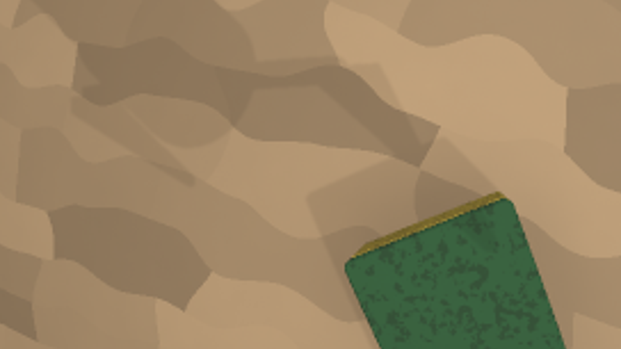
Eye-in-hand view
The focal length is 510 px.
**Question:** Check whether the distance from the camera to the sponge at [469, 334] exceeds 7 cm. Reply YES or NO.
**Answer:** YES.

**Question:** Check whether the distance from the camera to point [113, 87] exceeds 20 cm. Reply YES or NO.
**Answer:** YES.

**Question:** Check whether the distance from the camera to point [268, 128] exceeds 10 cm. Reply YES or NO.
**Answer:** YES.

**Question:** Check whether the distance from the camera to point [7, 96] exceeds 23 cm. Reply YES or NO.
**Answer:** YES.

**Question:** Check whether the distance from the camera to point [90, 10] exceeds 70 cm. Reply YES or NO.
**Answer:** NO.

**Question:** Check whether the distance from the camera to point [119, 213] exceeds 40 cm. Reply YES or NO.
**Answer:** NO.

